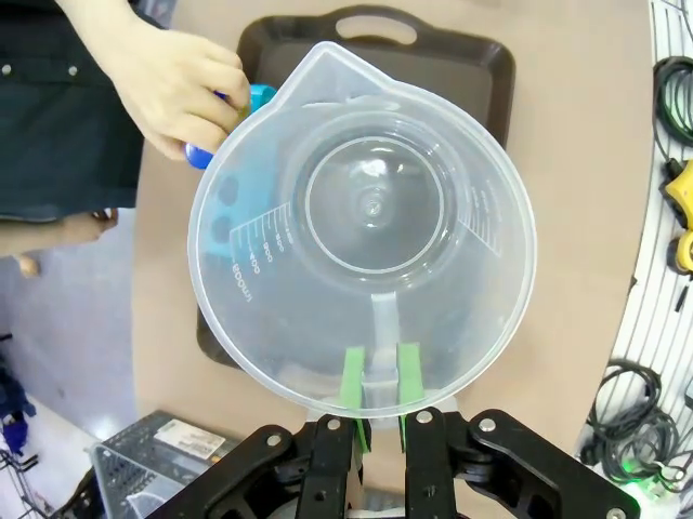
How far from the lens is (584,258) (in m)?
0.366

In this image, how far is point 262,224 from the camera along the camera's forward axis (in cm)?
13.4

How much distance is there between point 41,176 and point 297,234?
1.564 ft

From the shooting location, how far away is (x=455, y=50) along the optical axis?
0.348 meters

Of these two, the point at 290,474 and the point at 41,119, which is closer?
the point at 290,474

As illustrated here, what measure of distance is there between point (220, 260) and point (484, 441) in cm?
8.8

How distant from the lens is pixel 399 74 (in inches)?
14.52

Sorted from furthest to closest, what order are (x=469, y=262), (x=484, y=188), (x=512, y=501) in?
(x=469, y=262) → (x=484, y=188) → (x=512, y=501)

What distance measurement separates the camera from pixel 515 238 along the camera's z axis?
100 millimetres

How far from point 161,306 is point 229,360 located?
0.123 m

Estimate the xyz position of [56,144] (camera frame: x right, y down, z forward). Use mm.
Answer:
(-387, -161, 401)

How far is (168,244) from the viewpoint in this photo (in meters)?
0.450

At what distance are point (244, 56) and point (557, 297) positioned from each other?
0.421 m

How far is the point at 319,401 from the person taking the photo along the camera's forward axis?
0.108 m

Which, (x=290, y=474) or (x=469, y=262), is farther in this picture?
(x=469, y=262)

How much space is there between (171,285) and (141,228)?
85 mm

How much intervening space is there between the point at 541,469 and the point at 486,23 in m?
0.419

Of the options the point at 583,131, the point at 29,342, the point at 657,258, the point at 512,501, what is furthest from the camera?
the point at 29,342

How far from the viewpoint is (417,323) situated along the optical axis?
14.9 centimetres

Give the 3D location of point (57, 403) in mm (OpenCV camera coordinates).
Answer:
(-1775, 844, 1825)

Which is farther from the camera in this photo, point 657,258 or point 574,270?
point 657,258

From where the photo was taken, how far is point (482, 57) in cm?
34.5

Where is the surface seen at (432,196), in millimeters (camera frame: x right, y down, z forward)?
(37, -31, 171)
